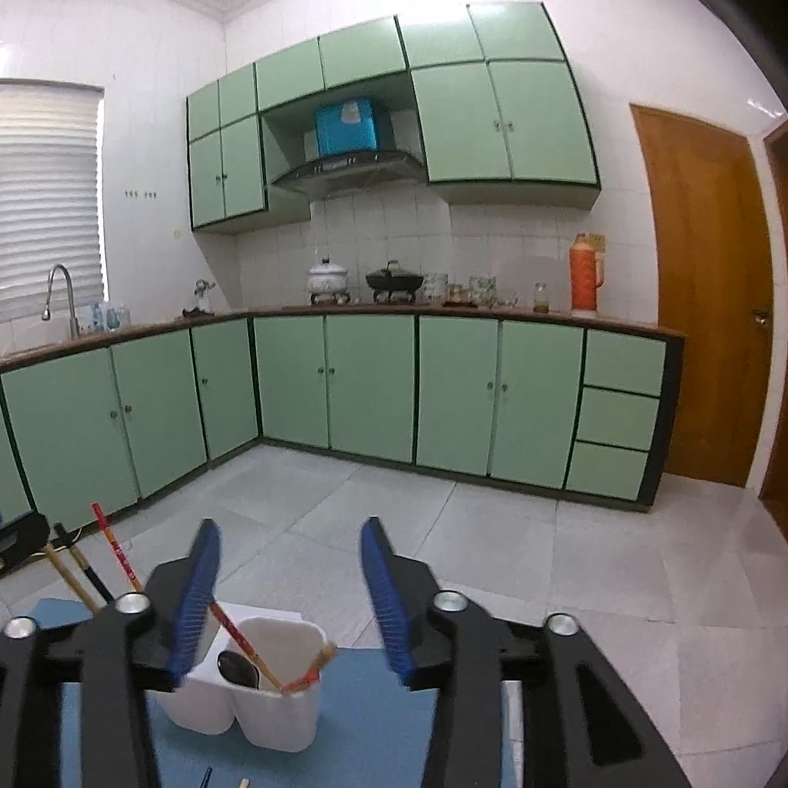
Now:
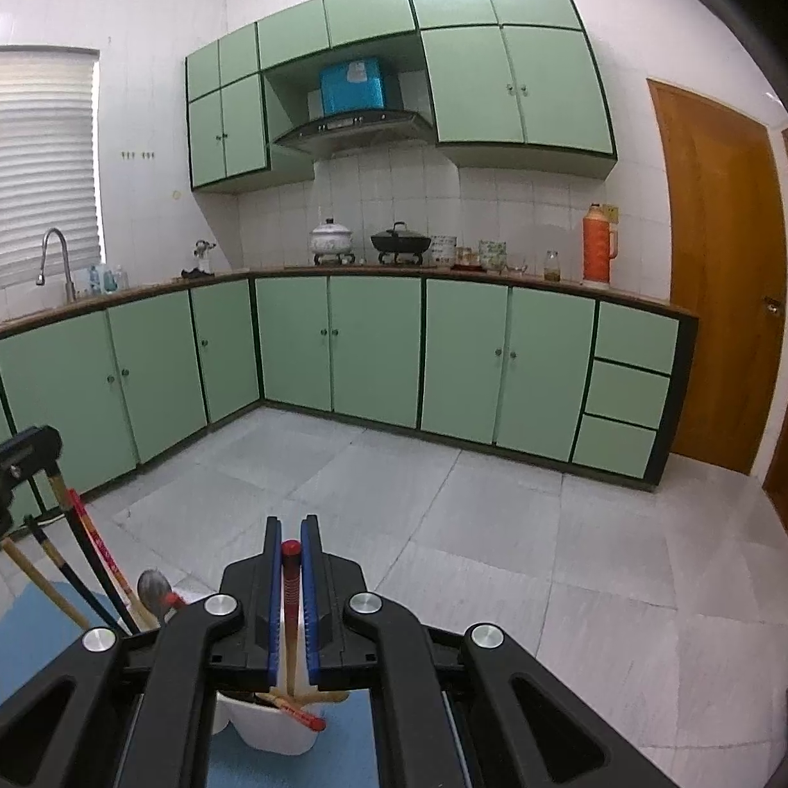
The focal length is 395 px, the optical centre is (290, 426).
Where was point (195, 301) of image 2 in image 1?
[195, 339]
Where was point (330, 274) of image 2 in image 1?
[326, 313]
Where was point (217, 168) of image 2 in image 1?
[217, 208]
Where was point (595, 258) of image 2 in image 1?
[582, 287]
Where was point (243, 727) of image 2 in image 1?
[248, 724]
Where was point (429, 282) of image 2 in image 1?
[422, 319]
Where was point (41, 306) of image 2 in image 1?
[46, 340]
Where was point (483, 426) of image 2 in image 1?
[477, 458]
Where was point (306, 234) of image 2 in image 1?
[303, 274]
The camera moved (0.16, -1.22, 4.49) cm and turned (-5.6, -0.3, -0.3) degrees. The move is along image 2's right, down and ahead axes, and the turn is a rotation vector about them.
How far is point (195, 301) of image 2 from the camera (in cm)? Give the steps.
In image 1: (195, 339)
Lens distortion: small
With the camera's turn undone = (195, 339) rotated by (5.6, 0.3, 0.3) degrees = (195, 297)
Shift in y = 297 − 301 = -4 px, too small to triangulate
Depth by eye ≈ 175.6 cm
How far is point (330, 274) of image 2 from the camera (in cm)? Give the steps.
In image 1: (326, 313)
Lens distortion: too large to triangulate
Depth by eye ≈ 174.1 cm
